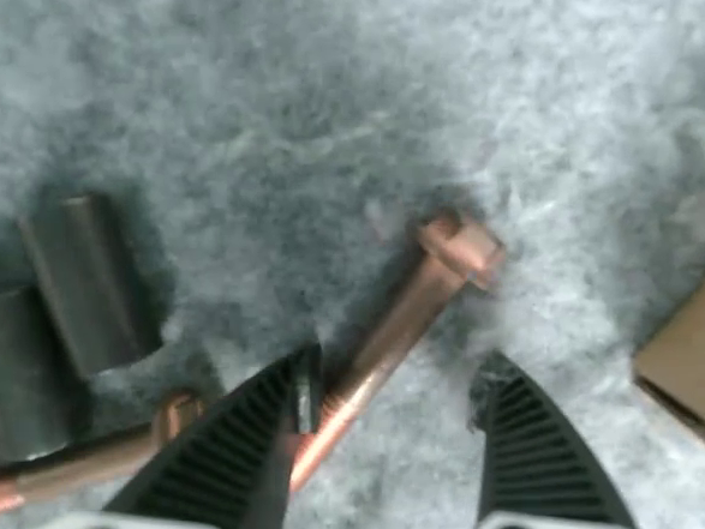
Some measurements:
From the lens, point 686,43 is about 4.2 inches away.
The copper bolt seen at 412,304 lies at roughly 4.2 inches from the camera.
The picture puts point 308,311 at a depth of 4.6 inches.
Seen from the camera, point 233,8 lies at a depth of 4.2 inches.
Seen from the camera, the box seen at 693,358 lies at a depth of 4.1 inches.
